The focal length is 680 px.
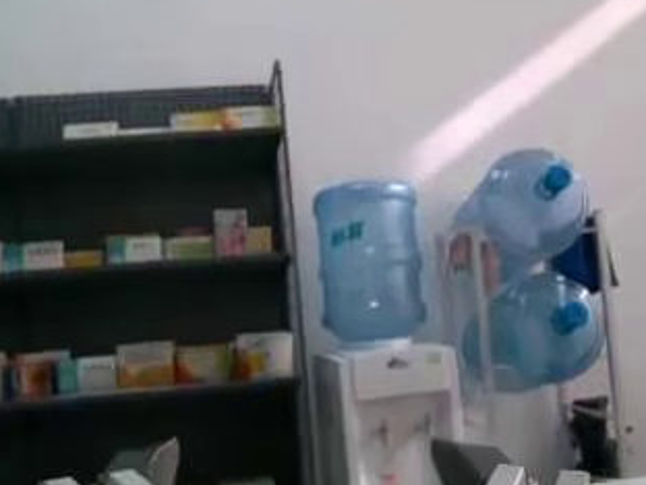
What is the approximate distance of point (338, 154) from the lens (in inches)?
80.60

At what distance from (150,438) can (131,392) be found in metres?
0.28

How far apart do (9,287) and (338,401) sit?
35.00 inches

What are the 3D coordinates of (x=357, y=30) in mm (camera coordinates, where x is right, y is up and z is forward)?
(98, 627, 2083)

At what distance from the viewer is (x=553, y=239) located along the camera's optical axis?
1.71 m

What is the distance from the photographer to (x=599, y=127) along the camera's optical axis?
219.5 centimetres

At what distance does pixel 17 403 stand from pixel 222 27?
1.19m

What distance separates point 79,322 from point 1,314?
216 mm

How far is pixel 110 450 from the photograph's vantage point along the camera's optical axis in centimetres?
181.4

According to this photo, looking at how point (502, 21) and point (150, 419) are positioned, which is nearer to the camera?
point (150, 419)

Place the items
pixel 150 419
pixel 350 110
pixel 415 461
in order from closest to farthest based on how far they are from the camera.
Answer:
pixel 415 461 < pixel 150 419 < pixel 350 110

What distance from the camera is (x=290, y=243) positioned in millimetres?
1832

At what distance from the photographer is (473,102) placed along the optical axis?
212.8 centimetres

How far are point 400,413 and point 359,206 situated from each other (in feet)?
1.68

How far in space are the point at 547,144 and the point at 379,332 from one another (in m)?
0.88

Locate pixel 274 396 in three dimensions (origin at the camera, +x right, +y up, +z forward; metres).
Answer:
(-0.139, -0.437, 1.898)

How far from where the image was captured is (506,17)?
2.16 meters

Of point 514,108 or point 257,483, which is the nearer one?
point 257,483

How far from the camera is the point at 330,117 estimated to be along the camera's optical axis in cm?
205.1

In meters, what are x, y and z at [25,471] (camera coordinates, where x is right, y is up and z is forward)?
(-0.814, -0.624, 1.769)

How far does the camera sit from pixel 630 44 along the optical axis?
7.311ft

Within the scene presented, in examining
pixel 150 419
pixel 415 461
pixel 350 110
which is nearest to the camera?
pixel 415 461

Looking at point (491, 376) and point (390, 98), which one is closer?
point (491, 376)
